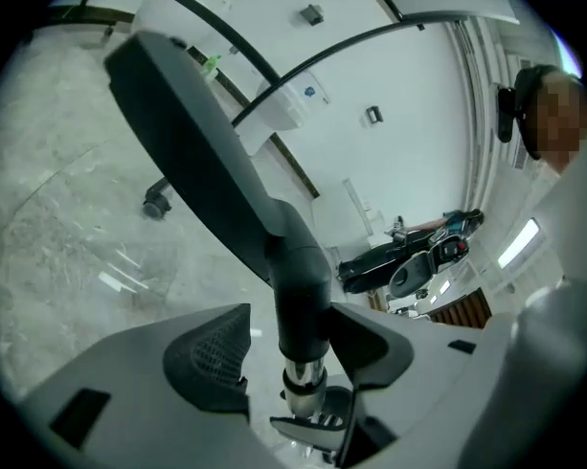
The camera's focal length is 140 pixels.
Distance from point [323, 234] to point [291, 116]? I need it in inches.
Approximately 40.1 in
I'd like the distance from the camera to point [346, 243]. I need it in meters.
Approximately 1.346 m
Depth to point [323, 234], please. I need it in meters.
Approximately 1.381 m
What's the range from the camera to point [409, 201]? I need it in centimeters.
Approximately 190.9 cm
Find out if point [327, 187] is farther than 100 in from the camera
No
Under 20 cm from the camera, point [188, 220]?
No
